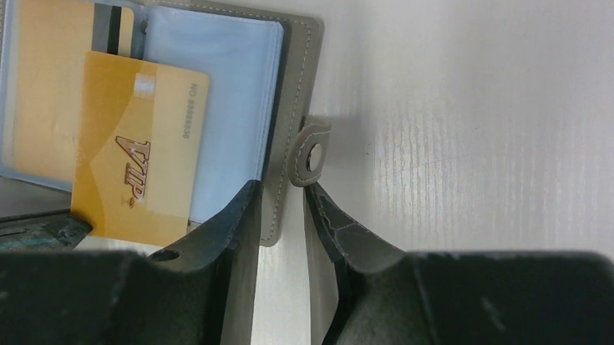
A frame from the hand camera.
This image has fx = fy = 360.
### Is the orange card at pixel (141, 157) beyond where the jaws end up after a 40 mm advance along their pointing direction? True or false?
False.

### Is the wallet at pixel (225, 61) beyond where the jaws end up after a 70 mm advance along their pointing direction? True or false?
False.

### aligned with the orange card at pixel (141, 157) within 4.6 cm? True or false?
False.

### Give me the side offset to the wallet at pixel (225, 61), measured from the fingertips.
Left 24 mm.

